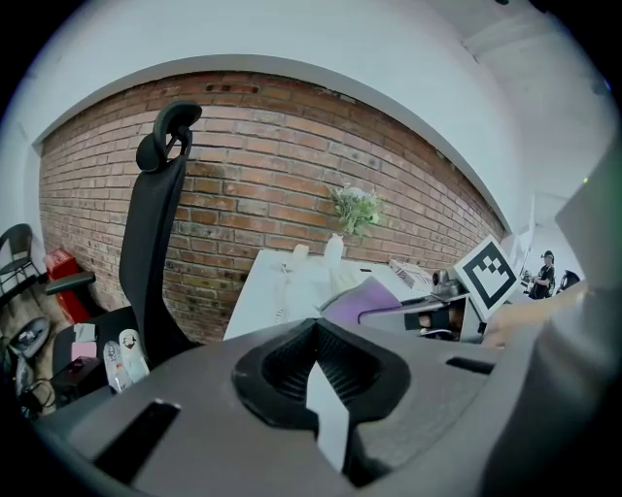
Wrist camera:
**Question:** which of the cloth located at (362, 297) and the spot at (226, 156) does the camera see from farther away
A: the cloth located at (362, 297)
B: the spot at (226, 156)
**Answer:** B

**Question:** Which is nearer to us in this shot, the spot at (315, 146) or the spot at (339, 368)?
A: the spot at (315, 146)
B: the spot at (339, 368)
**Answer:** B

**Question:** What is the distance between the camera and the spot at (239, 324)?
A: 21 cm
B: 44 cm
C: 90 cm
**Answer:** A

